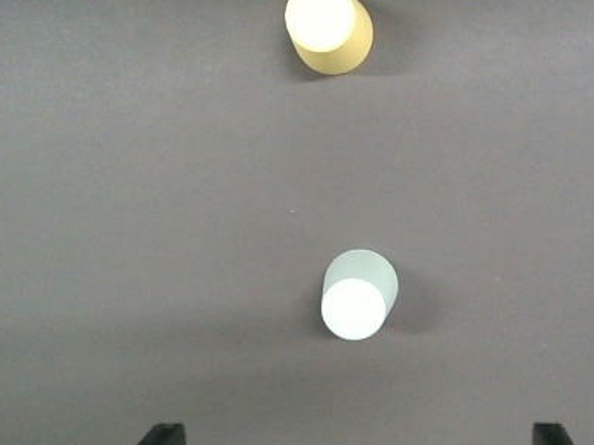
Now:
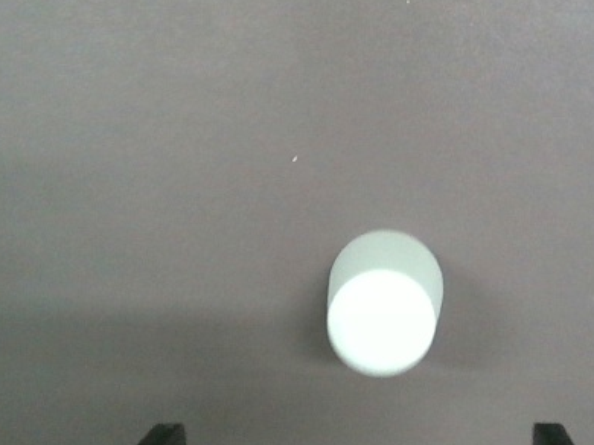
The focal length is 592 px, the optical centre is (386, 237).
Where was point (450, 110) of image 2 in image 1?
[388, 169]
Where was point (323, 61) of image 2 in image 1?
[304, 148]
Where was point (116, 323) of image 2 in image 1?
[193, 328]
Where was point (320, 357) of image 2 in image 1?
[326, 335]
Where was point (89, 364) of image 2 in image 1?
[179, 356]
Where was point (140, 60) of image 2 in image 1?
[188, 160]
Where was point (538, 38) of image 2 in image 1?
[439, 117]
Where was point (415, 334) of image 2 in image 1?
[374, 315]
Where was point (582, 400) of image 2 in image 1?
[499, 345]
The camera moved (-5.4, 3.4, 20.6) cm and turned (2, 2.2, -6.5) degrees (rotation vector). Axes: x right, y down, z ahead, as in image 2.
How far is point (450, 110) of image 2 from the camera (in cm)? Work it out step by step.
Match in image 1: (388, 169)
Lens distortion: small
Corrected for the turn = (388, 169) rotated by (-2, -2.2, 6.5) degrees = (372, 189)
Disparity in y = 189 - 110 = 79 px
Pixels from centre = 189 - 237 = -48 px
Depth = (focal length * move down - pixels from centre * move ahead) / disparity = (592 * 3.4 - (-48) * 20.6) / 79 = (2012.8 - (-988.8)) / 79 = 3001.6 / 79 = 38.0 cm
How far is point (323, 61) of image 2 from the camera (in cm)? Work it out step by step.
Match in image 1: (304, 148)
Lens distortion: small
Corrected for the turn = (304, 148) rotated by (-2, -2.2, 6.5) degrees = (291, 159)
Disparity in y = 159 - 61 = 98 px
Pixels from centre = 159 - 237 = -78 px
Depth = (focal length * move down - pixels from centre * move ahead) / disparity = (592 * 3.4 - (-78) * 20.6) / 98 = (2012.8 - (-1606.8)) / 98 = 3619.6 / 98 = 36.9 cm
